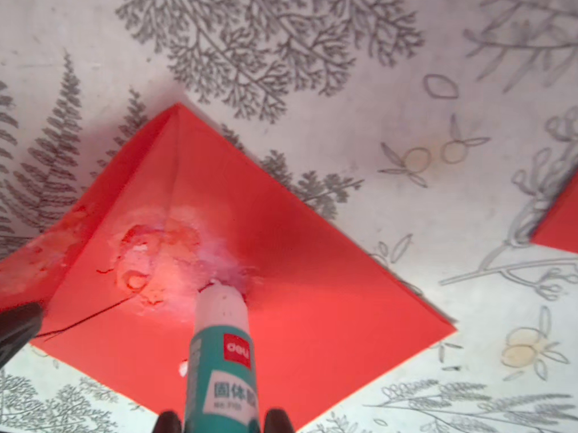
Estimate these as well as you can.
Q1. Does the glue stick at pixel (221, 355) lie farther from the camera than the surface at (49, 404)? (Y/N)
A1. N

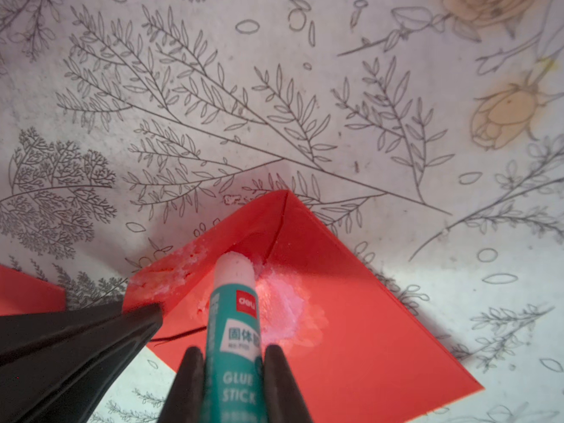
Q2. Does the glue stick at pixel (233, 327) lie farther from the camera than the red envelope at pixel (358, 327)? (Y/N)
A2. N

